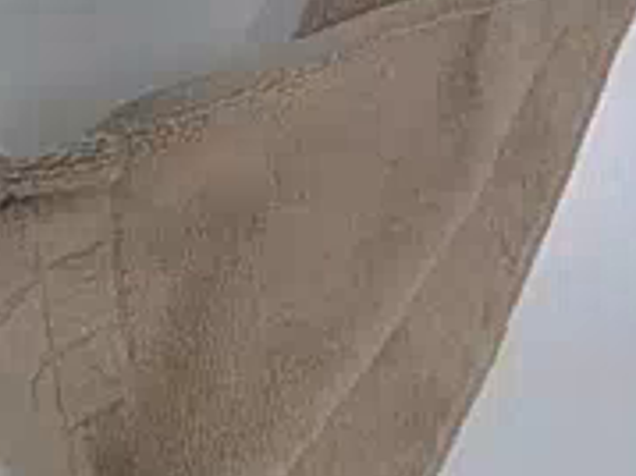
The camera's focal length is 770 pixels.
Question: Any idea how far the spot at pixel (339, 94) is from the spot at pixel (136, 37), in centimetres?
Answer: Around 7.6 cm.

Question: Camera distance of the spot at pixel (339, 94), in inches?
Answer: Around 11.2 in.

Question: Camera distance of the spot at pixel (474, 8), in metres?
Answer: Around 0.304 m.

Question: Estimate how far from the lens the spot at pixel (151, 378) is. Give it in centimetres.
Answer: Around 26.4 cm.

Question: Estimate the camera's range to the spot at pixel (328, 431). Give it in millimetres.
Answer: Around 301 mm.

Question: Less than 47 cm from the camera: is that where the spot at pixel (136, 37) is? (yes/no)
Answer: Yes.

